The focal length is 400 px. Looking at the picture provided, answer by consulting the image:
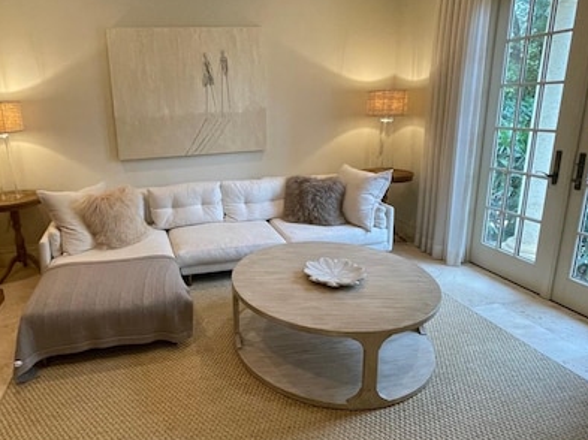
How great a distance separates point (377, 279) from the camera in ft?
7.50

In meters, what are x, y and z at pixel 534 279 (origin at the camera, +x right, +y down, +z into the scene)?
(1.68, 0.41, 3.24)

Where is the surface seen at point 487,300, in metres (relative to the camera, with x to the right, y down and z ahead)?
(1.31, 0.55, 3.12)

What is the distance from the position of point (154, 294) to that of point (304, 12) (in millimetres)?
2953

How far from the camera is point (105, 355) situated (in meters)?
2.20

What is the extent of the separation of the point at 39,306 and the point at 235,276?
3.57 ft

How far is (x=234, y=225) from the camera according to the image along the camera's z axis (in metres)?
3.37

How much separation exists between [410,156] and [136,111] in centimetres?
268

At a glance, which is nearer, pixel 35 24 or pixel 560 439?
pixel 560 439

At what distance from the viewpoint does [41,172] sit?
3.15 m

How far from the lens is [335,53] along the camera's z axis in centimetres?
391

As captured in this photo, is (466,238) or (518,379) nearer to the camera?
(518,379)

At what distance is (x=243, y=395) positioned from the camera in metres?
1.99

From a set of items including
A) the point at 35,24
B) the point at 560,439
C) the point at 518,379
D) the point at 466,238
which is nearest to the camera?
the point at 560,439

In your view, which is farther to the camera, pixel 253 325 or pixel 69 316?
pixel 253 325

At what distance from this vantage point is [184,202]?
336 cm

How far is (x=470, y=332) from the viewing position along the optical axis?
2.68m

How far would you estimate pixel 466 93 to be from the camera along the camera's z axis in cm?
330

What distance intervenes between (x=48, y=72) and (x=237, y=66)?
1642 mm

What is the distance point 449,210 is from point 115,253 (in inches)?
107

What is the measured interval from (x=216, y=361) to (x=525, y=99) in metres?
2.80

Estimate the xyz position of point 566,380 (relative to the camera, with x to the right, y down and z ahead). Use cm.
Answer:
(131, 79, 229)

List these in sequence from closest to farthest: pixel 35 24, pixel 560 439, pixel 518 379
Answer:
pixel 560 439 < pixel 518 379 < pixel 35 24
